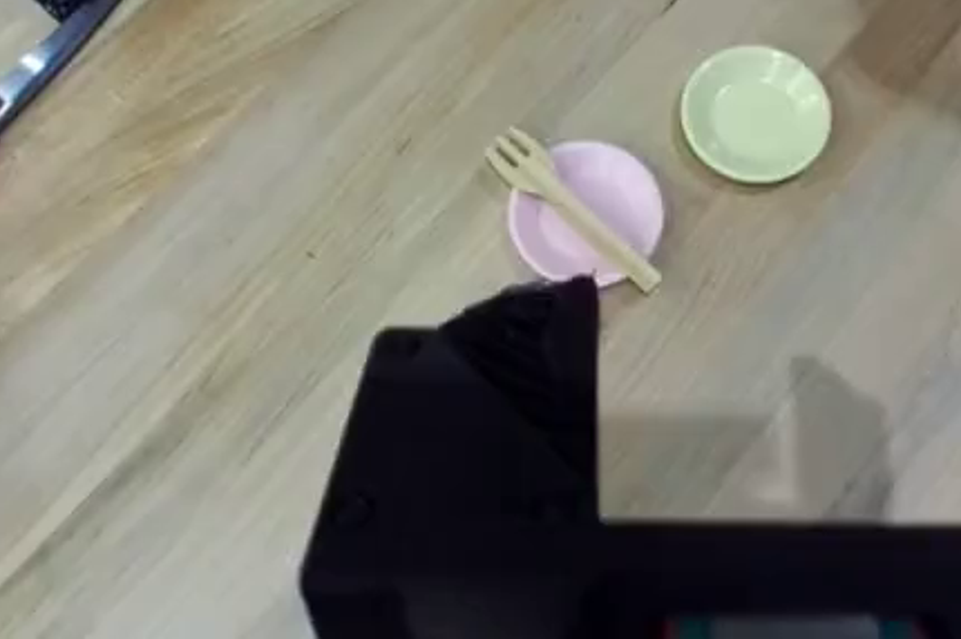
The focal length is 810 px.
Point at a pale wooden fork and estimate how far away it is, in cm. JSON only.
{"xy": [521, 159], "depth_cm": 41.8}
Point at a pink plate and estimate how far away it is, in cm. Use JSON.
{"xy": [604, 173], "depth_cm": 42.5}
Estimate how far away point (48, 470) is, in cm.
38.4
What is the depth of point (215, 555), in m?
0.38
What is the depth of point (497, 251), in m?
0.42
